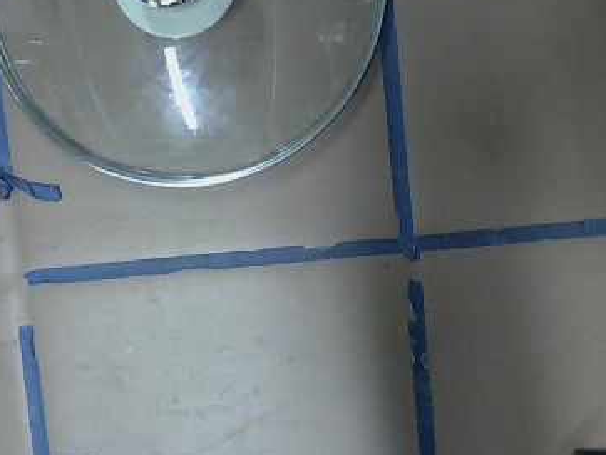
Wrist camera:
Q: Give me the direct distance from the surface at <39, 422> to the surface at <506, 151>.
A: 33.2 cm
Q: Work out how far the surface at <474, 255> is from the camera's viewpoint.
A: 46.9 cm
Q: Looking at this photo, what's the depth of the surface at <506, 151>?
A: 46.1 cm
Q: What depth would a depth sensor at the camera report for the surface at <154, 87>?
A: 45.7 cm
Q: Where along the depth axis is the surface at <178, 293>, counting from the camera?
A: 47.4 cm
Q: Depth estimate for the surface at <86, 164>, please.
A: 46.5 cm
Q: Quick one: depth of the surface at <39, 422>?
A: 48.5 cm
